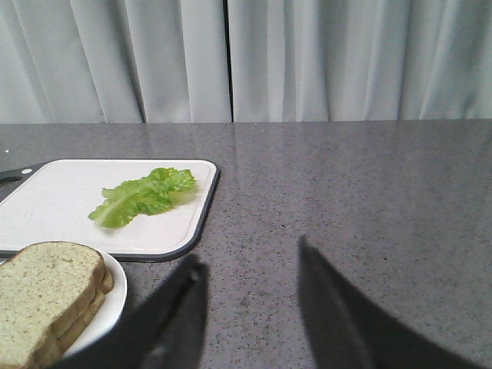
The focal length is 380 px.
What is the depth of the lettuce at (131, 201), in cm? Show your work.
Physical span ≈ 15.0 cm
Edge pixels: (90, 218), (194, 177)
Apparent span = √((194 − 90)² + (218 − 177)²) = 112 px
Distance from the camera = focal length × physical span / apparent span = 380 × 15.0 / 112 = 50.9 cm
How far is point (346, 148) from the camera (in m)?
0.672
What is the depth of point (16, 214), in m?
0.530
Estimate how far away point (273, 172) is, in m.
0.610
